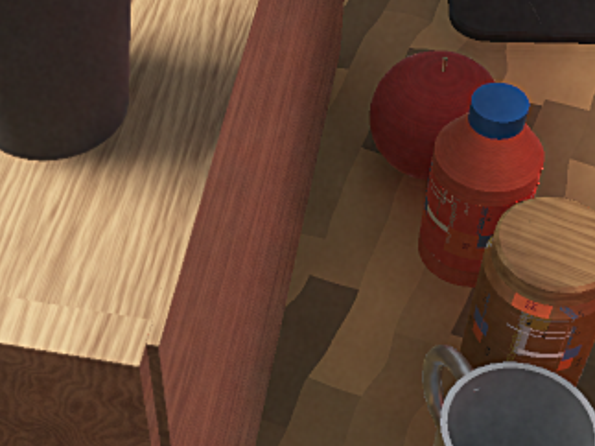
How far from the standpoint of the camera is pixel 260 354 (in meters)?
0.59

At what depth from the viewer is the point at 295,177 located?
0.64 meters

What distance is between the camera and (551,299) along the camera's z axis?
21.88 inches

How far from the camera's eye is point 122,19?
33.3 centimetres

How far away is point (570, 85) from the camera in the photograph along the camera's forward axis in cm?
81.6

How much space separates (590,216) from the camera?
0.58 m

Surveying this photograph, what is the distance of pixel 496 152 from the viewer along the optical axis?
631mm

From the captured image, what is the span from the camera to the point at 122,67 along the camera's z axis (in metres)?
0.35
